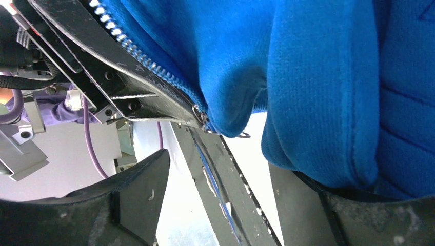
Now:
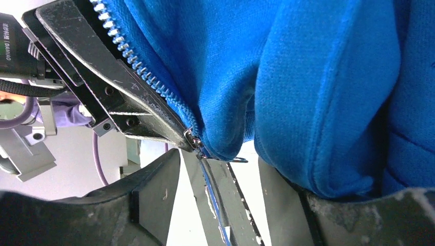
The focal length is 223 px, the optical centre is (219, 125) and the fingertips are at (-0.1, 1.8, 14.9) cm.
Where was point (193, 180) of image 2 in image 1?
[190, 162]
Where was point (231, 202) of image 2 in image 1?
[229, 179]
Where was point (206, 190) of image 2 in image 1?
[204, 170]
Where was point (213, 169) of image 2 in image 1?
[209, 149]
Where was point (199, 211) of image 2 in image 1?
[199, 191]
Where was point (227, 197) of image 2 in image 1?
[225, 175]
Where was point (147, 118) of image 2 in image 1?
[151, 100]
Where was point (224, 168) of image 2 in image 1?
[221, 147]
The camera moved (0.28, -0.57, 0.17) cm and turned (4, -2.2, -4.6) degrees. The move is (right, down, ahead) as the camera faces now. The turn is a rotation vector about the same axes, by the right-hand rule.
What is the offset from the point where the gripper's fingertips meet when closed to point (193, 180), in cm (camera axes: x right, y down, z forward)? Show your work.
In image 1: (190, 162)
Lens distortion: small
With the camera's turn undone = (190, 162) rotated by (-4, 2.2, 4.6) degrees = (195, 176)
Disparity in y = 176 - 180 = -4 px, too small to triangulate
Estimated depth ~ 35.4 cm
Right of the camera = (x - centre x) * depth / focal length = (193 - 219) * 35.4 / 223 = -4.1 cm
Down from the camera = (y - centre y) * depth / focal length = (180 - 125) * 35.4 / 223 = 8.7 cm
From the fingertips = (right, down, depth) - fingertips = (-4.1, 8.7, 35.4) - (-0.1, 1.8, 14.9) = (-4.0, 6.9, 20.5) cm
If I closed now, would that point be between the fingertips? no
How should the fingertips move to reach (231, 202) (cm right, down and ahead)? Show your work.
In image 1: (229, 179)
Lens distortion: small
With the camera's turn undone = (229, 179) rotated by (-4, 2.2, 4.6) degrees = (233, 197)
Disparity in y = 197 - 202 = -5 px, too small to triangulate
Estimated depth ~ 25.6 cm
Right of the camera = (x - centre x) * depth / focal length = (231 - 219) * 25.6 / 223 = 1.4 cm
Down from the camera = (y - centre y) * depth / focal length = (202 - 125) * 25.6 / 223 = 8.8 cm
From the fingertips = (right, down, depth) - fingertips = (1.4, 8.8, 25.6) - (-0.1, 1.8, 14.9) = (1.5, 7.0, 10.7) cm
If I closed now, would that point be between the fingertips? no
